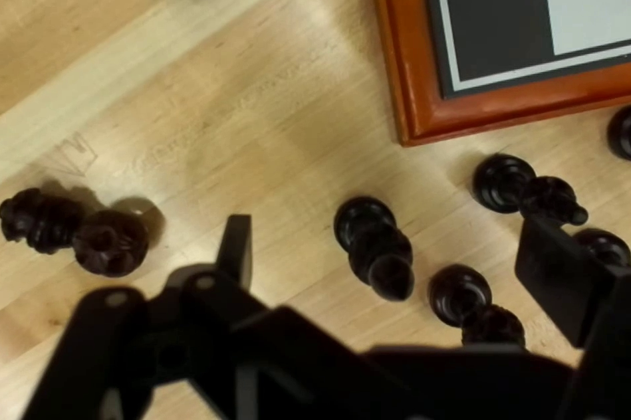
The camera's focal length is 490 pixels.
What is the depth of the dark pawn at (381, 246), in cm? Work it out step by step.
True size ≈ 2.4 cm
Opposite edges: (350, 265), (404, 234)
Size in pixels = √((404 - 350)² + (265 - 234)²) = 62 px
Distance from the camera = focal length · true size / size in pixels = 490 · 2.4 / 62 = 19.0 cm
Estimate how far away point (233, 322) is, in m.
0.10
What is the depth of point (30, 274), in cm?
25.7
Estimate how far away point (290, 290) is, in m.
0.26
